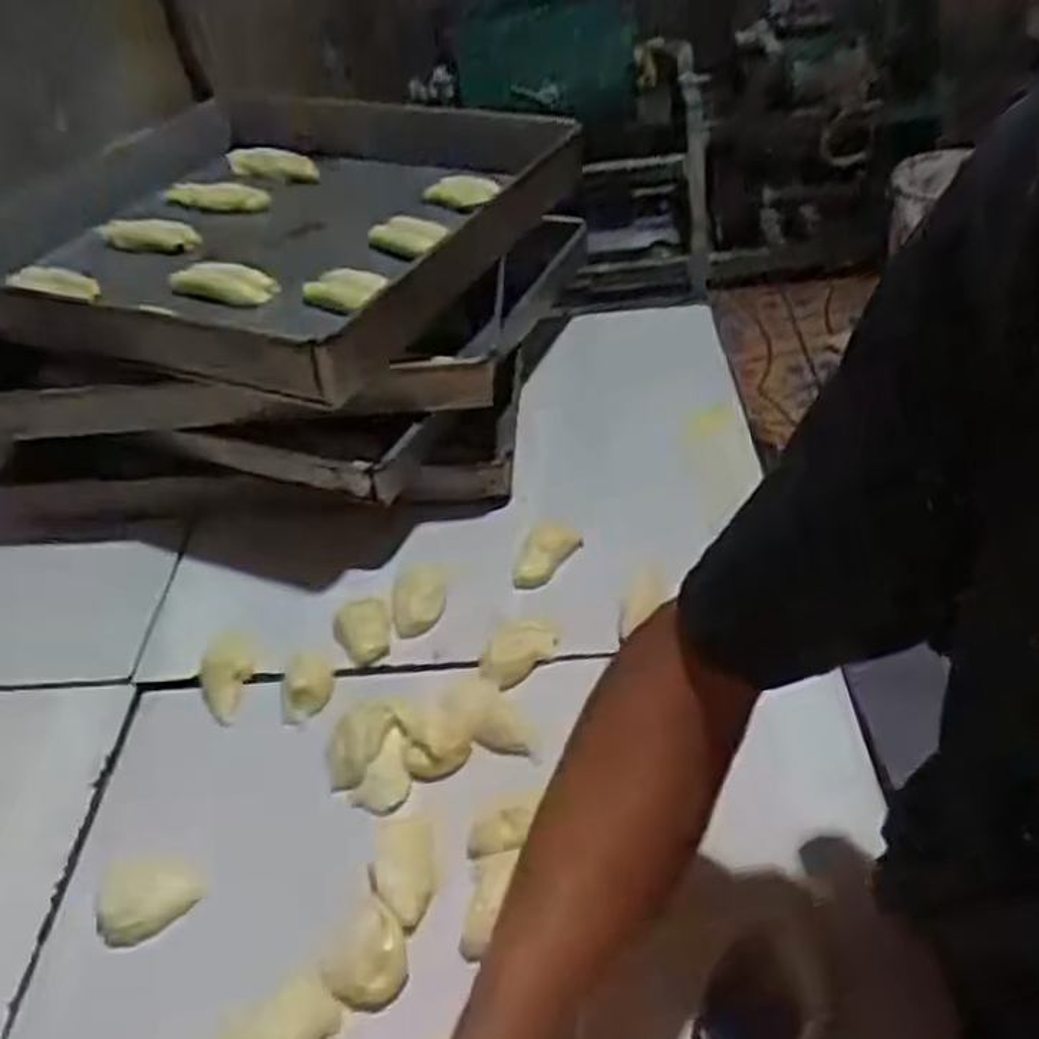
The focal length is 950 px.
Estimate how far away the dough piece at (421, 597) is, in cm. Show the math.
Edge pixels: (417, 566), (417, 637)
Actual size ≈ 5.3 cm
Size in pixels = 637 - 566 = 71 px
Distance = focal length · actual size / size in pixels = 950 · 5.3 / 71 = 70.9 cm
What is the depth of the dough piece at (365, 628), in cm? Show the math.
Edge pixels: (362, 598), (362, 667)
Actual size ≈ 5.1 cm
Size in pixels = 667 - 598 = 69 px
Distance = focal length · actual size / size in pixels = 950 · 5.1 / 69 = 70.2 cm
